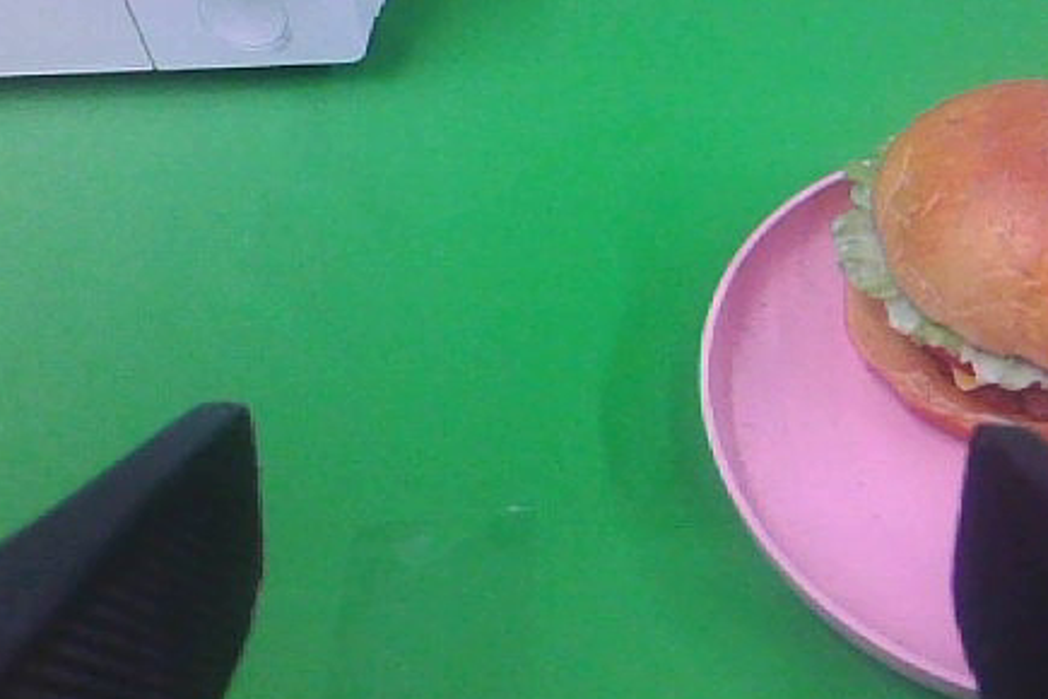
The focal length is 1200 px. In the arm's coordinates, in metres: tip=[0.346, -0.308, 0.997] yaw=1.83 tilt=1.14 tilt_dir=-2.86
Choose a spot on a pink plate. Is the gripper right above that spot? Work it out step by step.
Pink plate: pixel (810, 461)
Where the gripper would land: below the picture
Gap right in the picture ≈ 0.058 m
Gap up in the picture ≈ 0.145 m
Picture right, in the arm's axes = (cos(yaw), sin(yaw)) = (cos(1.83), sin(1.83)) = (-0.256, 0.967)
Picture up, in the arm's axes = (-sin(yaw), cos(yaw)) = (-0.967, -0.256)
Move = gap right × picture right + gap up × picture up = 0.058 × (-0.256, 0.967) + 0.145 × (-0.967, -0.256) = (-0.155, 0.019) m
New position = tip + move = (0.346, -0.308) + (-0.155, 0.019) = (0.191, -0.289) m
Length of the move = √((-0.155)² + 0.019²) = 0.156 m
Lined up (within 0.02 m)? 0.156 ≥ 0.02, so no
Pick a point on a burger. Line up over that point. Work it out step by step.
Burger: pixel (1046, 256)
Where the gripper would land: below the picture
Gap right in the picture ≈ 0.113 m
Gap up in the picture ≈ 0.150 m
Picture right, in the arm's axes = (cos(yaw), sin(yaw)) = (cos(1.83), sin(1.83)) = (-0.256, 0.967)
Picture up, in the arm's axes = (-sin(yaw), cos(yaw)) = (-0.967, -0.256)
Move = gap right × picture right + gap up × picture up = 0.113 × (-0.256, 0.967) + 0.150 × (-0.967, -0.256) = (-0.174, 0.071) m
New position = tip + move = (0.346, -0.308) + (-0.174, 0.071) = (0.172, -0.237) m
Length of the move = √((-0.174)² + 0.071²) = 0.188 m
Lined up before the move (within 0.02 m)? 0.188 ≥ 0.02, so no
